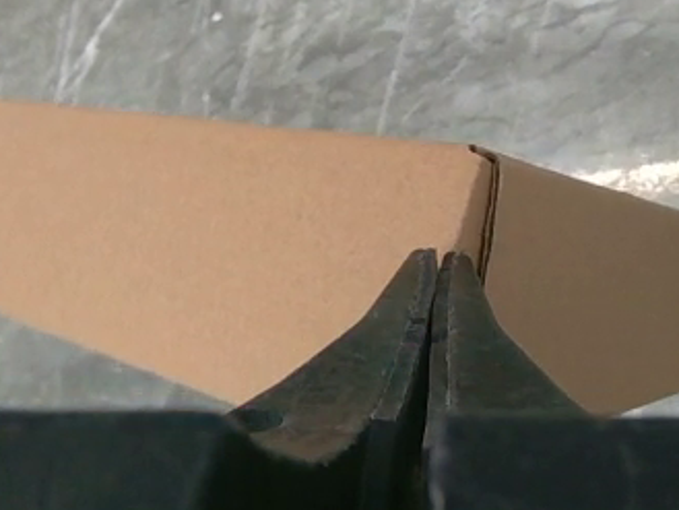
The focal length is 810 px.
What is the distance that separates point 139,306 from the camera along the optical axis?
20.4cm

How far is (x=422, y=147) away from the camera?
159 mm

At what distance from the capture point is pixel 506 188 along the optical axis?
0.512ft

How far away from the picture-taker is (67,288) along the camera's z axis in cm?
22.3

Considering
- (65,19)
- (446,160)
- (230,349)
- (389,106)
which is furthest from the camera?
(65,19)

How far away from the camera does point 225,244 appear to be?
0.190 m

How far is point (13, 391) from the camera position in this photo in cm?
59.6

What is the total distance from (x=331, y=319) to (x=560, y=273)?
5.4 cm

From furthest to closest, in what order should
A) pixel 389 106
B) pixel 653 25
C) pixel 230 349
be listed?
1. pixel 389 106
2. pixel 653 25
3. pixel 230 349

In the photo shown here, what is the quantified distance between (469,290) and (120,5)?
0.481 metres

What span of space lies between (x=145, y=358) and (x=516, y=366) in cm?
12.5

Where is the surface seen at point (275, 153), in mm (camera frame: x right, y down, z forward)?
(-14, -23, 184)

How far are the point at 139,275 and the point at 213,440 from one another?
0.572ft

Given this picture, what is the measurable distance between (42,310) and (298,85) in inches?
9.49

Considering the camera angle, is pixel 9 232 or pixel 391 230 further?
pixel 9 232

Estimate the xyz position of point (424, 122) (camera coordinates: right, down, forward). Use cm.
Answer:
(4.0, -6.3, 38.3)

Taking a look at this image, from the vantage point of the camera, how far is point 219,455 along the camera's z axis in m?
0.037

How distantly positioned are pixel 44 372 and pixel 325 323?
0.451 meters

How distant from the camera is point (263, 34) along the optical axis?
1.498ft

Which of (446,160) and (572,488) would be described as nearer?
(572,488)

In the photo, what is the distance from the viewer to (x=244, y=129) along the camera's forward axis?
0.193m

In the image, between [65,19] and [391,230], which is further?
[65,19]

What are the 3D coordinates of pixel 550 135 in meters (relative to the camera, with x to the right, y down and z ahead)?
(0.091, -0.052, 0.340)
